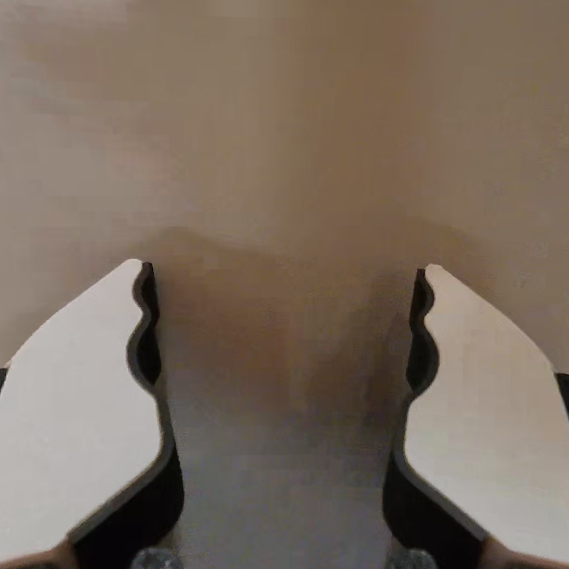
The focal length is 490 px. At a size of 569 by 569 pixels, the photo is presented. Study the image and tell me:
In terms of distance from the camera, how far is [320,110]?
16.9 cm

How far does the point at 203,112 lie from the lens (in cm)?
16.1

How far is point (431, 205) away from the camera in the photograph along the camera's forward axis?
167mm

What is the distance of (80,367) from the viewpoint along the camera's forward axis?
0.090 metres

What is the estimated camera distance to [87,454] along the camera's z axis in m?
0.073

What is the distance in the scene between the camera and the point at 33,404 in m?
0.082

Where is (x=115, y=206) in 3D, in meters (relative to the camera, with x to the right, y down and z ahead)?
(-0.050, -0.023, 0.149)

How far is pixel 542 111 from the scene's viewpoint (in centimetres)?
18.4

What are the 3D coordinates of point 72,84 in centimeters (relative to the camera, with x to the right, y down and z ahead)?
(-6.6, -6.2, 15.5)

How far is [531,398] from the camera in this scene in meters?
0.082

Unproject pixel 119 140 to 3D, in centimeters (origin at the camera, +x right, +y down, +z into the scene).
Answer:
(-5.1, -4.4, 15.4)

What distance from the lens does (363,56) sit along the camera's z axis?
176 mm
